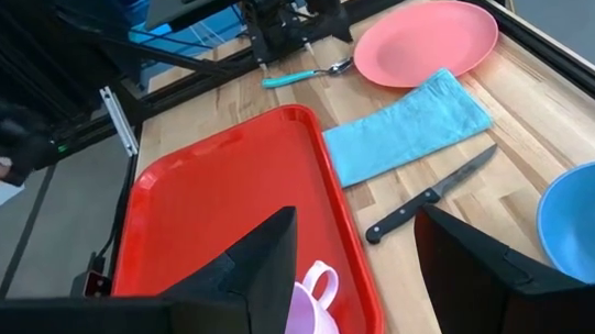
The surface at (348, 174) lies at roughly 51 cm from the camera.
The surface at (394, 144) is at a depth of 52 cm.
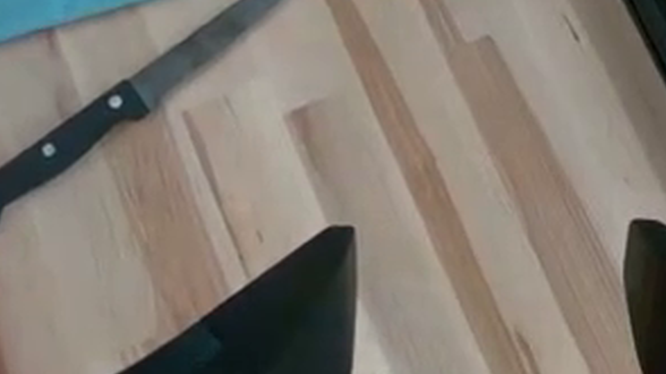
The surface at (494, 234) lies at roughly 36 cm from the camera.
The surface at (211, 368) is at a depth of 7 cm.
